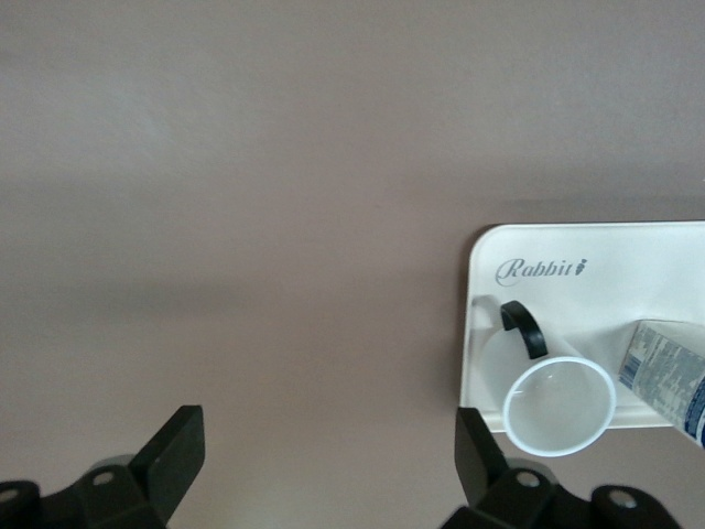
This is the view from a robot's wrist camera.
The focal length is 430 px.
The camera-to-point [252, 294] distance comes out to 0.407 metres.
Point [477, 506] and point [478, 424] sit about 0.045 metres from each other.
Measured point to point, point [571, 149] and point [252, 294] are 0.320 metres apart.
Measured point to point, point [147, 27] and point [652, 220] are 0.476 metres apart.
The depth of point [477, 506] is 0.091 metres.
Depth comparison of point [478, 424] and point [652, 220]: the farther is point [652, 220].
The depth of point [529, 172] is 0.383 metres.
